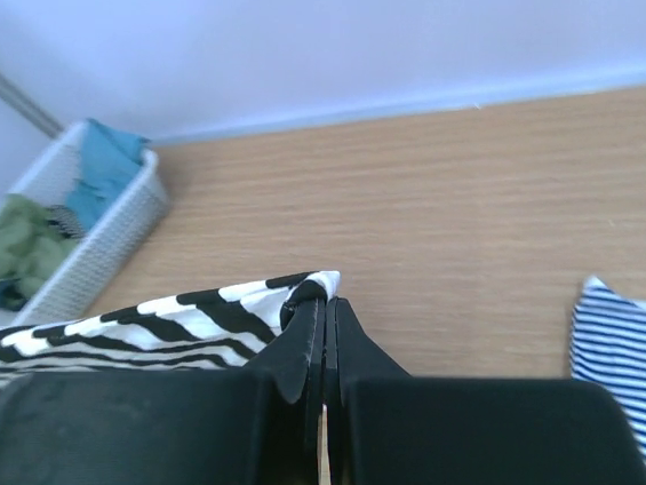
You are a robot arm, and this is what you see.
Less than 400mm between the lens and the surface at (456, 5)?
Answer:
no
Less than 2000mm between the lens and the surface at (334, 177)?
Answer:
yes
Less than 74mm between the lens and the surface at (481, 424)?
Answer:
yes
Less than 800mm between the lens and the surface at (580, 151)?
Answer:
yes
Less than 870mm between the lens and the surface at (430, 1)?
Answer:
yes
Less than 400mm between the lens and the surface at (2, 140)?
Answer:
no
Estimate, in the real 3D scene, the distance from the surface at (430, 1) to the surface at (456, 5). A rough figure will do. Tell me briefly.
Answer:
It's about 34mm.
